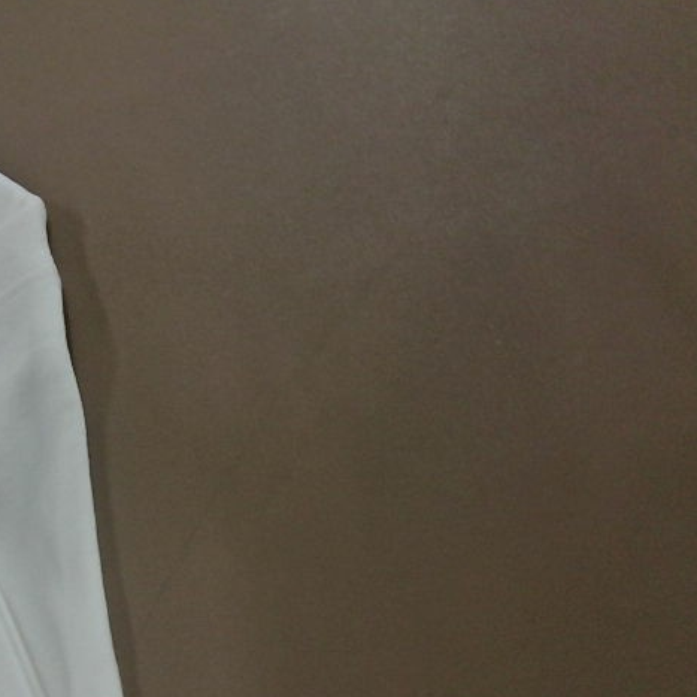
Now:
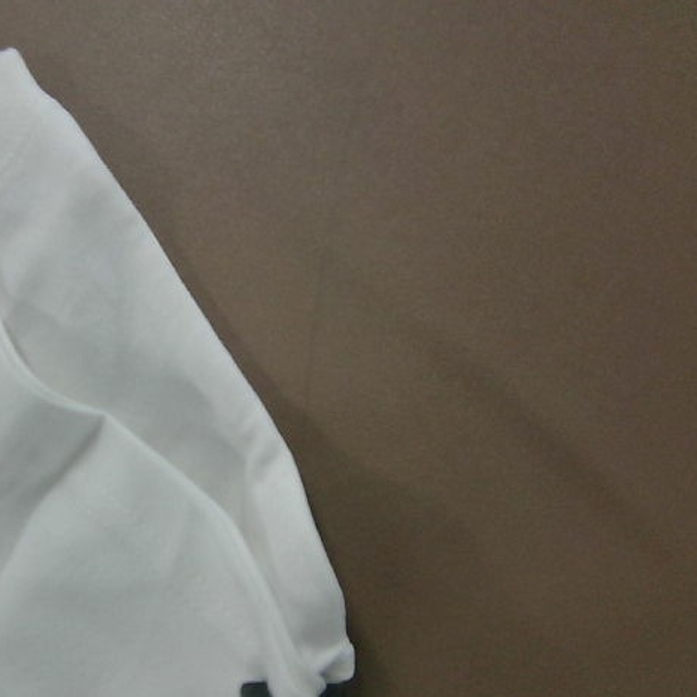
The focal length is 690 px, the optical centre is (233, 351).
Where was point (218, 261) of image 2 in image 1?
[128, 470]
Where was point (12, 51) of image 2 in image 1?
[39, 200]
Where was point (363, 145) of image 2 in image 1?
[289, 426]
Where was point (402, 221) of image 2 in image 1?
[290, 512]
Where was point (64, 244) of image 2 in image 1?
[11, 397]
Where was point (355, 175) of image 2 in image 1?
[271, 450]
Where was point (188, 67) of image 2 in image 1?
[178, 281]
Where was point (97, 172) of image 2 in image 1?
[60, 349]
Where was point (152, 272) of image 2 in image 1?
[69, 457]
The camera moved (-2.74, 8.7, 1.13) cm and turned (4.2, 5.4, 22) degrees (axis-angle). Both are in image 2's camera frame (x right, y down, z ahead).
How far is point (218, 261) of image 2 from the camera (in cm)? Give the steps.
Match in image 1: (128, 470)
Lens distortion: small
Without the rotation = (128, 470) rotated by (-4.2, -5.4, -22) degrees = (124, 568)
Disparity in y = 568 - 261 = 307 px
Pixels from centre = 568 - 351 = 217 px
Depth = (focal length * move down - pixels from centre * move ahead) / disparity = (690 * 8.7 - 217 * 1.13) / 307 = (6003 - 245.21) / 307 = 5757.79 / 307 = 18.8 cm
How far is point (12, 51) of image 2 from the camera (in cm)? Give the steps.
Match in image 1: (39, 200)
Lens distortion: small
Without the rotation = (39, 200) rotated by (-4.2, -5.4, -22) degrees = (-64, 345)
Disparity in y = 345 - 51 = 294 px
Pixels from centre = 345 - 351 = -6 px
Depth = (focal length * move down - pixels from centre * move ahead) / disparity = (690 * 8.7 - (-6) * 1.13) / 294 = (6003 - (-6.78)) / 294 = 6009.78 / 294 = 20.4 cm
